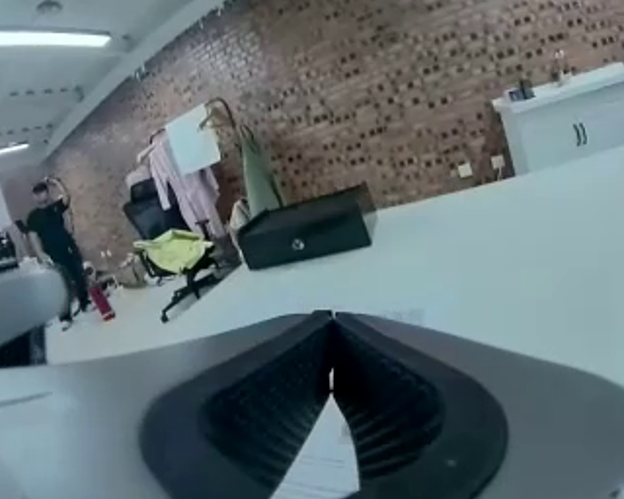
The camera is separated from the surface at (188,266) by 2.18 m.
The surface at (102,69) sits 2.90 m from the camera.
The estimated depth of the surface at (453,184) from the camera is 1.99 m.
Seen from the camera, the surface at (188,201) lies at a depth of 2.51 m.
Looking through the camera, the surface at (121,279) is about 3.47 m away.
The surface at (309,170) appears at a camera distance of 2.40 m.
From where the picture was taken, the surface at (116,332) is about 2.47 m away.
